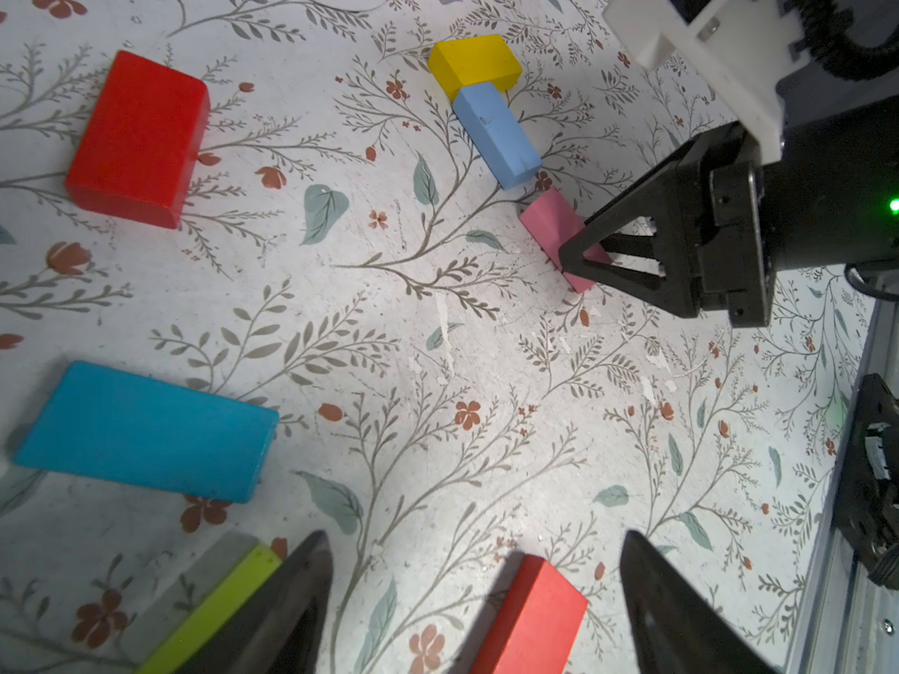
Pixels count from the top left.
To bring the tool in line with the red block located at (532, 619), nudge it right.
On the wrist cam picture, the red block located at (532, 619) is away from where the fingers aim, vertically, by 77 millimetres down.
By my estimate, the red block located at (532, 619) is 153 millimetres from the camera.
